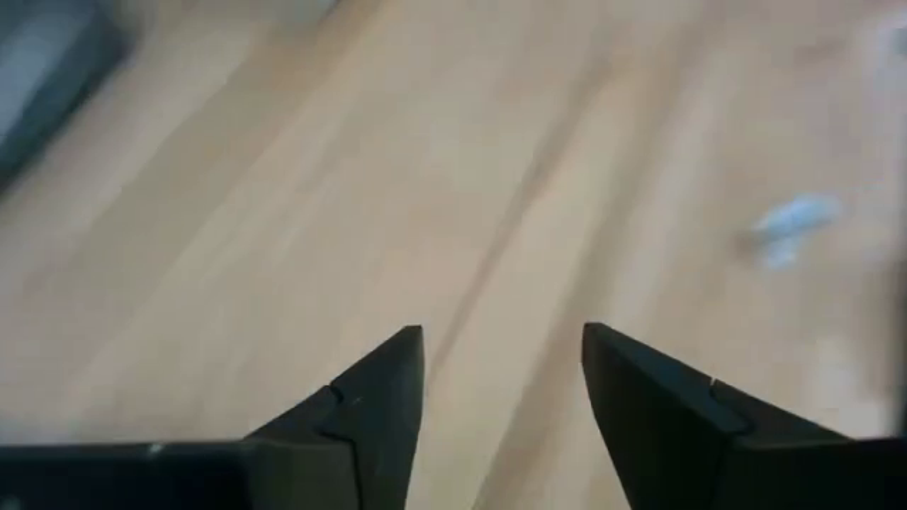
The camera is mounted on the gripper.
In this picture, the packet is left of the gripper or right?
(A) right (B) left
A
How far away from the viewer does the packet sit?
(A) 272 mm (B) 974 mm (C) 514 mm
A
